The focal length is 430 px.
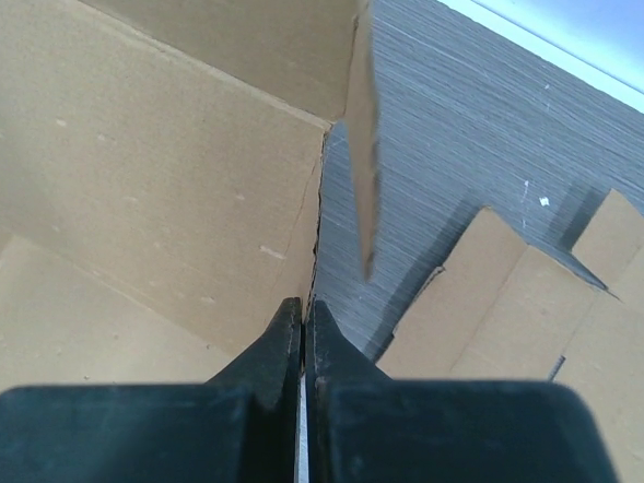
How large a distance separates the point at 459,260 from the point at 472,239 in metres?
0.018

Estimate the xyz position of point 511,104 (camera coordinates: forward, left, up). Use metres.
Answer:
(0.356, -0.154, 0.112)

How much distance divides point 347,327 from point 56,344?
224mm

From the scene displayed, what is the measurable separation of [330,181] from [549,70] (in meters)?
0.203

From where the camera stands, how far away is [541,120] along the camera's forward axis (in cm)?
35.4

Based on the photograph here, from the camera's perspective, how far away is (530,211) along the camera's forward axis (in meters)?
0.343

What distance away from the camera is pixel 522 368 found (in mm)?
323

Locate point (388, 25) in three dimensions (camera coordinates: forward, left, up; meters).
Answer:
(0.367, -0.056, 0.182)

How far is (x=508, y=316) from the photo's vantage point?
12.94 inches

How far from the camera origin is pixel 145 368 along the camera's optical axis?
315 millimetres

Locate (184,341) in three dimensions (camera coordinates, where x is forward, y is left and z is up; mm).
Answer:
(315, 103, -75)

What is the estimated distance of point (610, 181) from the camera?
1.137 ft

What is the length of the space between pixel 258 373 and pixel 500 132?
0.332 m

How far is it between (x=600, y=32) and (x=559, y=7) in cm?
3.8

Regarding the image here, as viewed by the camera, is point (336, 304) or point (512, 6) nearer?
point (336, 304)

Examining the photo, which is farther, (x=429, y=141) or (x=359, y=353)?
(x=429, y=141)

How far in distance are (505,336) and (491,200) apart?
0.106 metres

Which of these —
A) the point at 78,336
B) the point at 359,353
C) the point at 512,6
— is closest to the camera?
the point at 359,353

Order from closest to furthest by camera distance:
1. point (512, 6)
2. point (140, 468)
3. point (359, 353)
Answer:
point (140, 468) < point (359, 353) < point (512, 6)

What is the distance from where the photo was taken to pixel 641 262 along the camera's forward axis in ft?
1.086

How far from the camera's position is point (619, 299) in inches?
13.03

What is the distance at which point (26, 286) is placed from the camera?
31.8 centimetres

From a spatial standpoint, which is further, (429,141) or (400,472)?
(429,141)
